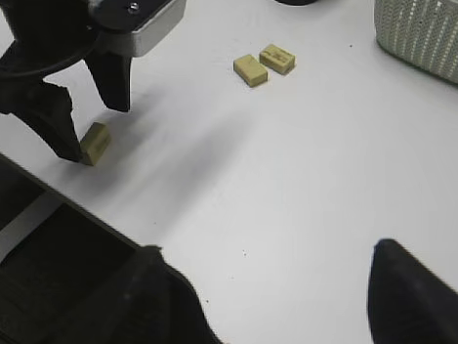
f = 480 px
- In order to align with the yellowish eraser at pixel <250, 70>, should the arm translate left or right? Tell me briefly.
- That's left.
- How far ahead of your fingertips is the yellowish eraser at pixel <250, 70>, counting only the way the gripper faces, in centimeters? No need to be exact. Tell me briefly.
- That'd be 37 cm.
